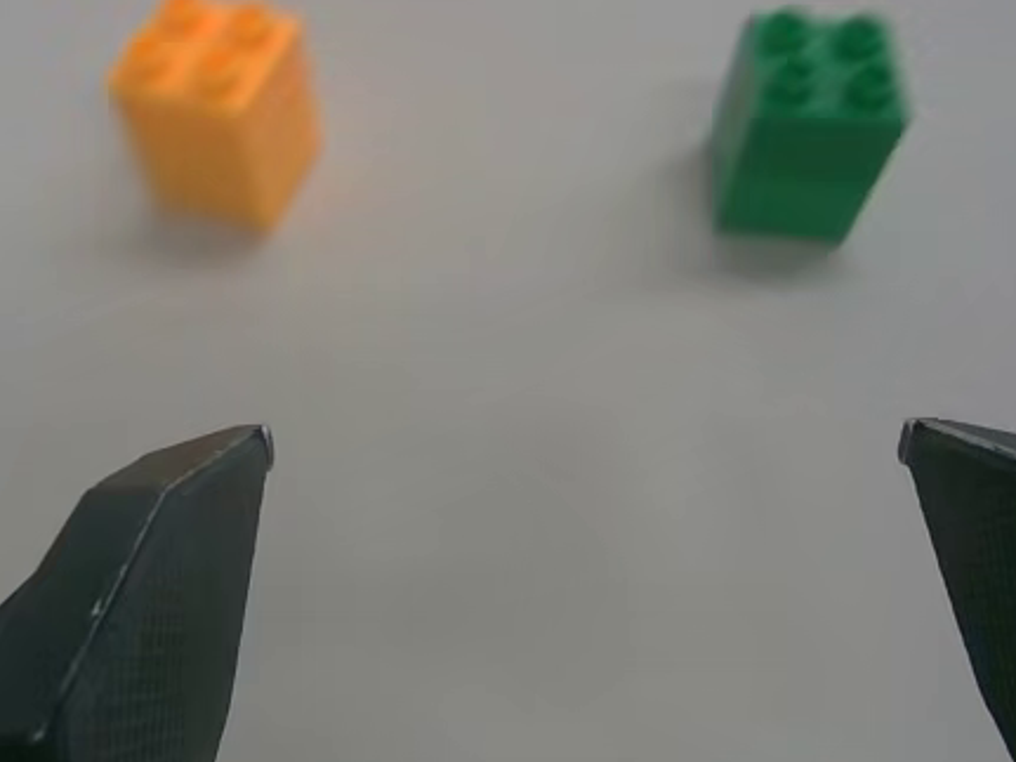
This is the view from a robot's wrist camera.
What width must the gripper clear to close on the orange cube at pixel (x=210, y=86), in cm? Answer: ~4.1 centimeters.
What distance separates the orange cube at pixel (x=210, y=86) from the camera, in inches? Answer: ~6.5 inches.
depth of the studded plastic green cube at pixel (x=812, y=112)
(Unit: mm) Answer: ~166 millimeters.
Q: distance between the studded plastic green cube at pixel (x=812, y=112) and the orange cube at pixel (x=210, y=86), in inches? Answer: ~4.2 inches.
